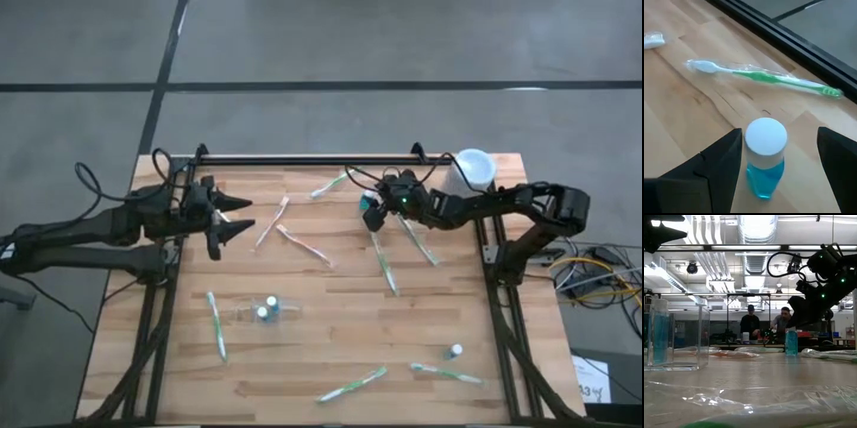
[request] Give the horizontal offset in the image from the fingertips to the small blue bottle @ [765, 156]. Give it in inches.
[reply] left: 0.4
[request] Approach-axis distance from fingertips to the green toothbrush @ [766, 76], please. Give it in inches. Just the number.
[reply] 5.4
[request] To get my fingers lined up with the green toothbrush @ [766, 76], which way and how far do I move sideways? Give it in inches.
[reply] left: 0.4
